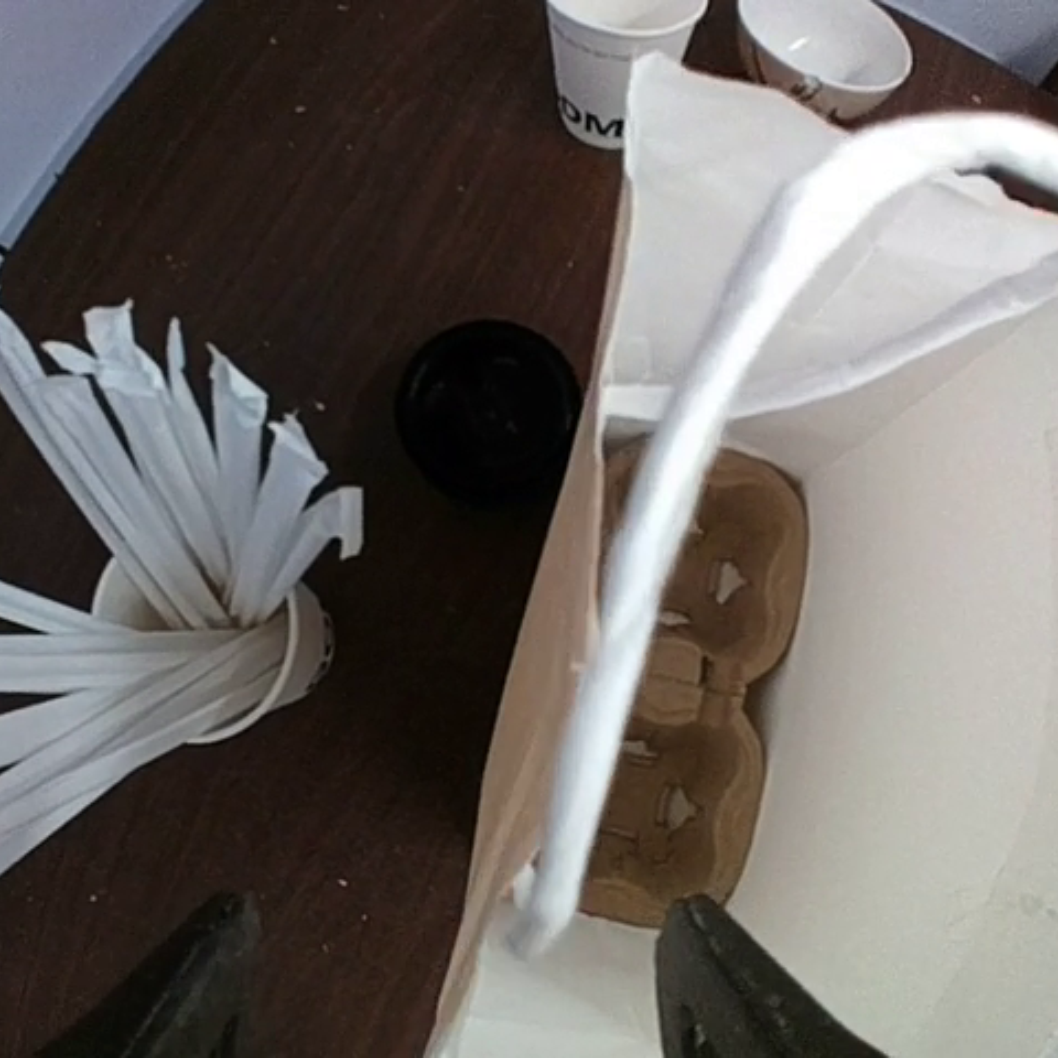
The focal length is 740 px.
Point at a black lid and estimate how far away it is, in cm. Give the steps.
Position in the image: (490, 395)
Opposite edges: (458, 498), (515, 324)
Size in the image = √((515 - 458)² + (498 - 324)²) = 183 px
Actual size ≈ 9.2 cm
Depth = focal length · actual size / size in the image = 740 · 9.2 / 183 = 37.2 cm
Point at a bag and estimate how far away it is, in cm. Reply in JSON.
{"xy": [942, 380], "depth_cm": 20.0}
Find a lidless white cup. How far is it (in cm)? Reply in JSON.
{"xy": [598, 34], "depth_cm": 30.4}
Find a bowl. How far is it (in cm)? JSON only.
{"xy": [838, 56], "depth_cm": 38.0}
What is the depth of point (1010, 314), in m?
0.154
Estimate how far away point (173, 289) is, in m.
0.417
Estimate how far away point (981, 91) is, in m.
0.398
